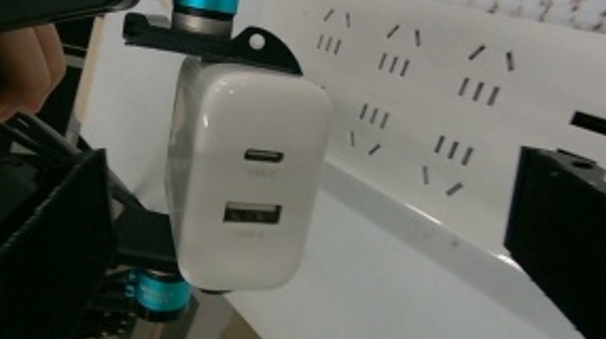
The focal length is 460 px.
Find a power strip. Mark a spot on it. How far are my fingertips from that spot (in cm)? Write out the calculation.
Where the fingertips would meet: pixel (296, 168), depth ≈ 11.2 cm
Power strip: pixel (458, 83), depth ≈ 18.8 cm
Ahead = object depth - fingertip depth = 18.8 - 11.2 = 7.6 cm
Right of the fingertips ≈ 7.2 cm
Down from the fingertips ≈ -3.0 cm
Distance = √(ahead² + right² + down²) = √(7.6² + 7.2² + (-3.0)²) = 10.9 cm
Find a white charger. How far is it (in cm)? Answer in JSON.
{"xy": [248, 126], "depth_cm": 7.7}
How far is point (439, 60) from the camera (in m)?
0.195
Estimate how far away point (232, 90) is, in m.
0.076
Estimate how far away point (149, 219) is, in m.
0.119
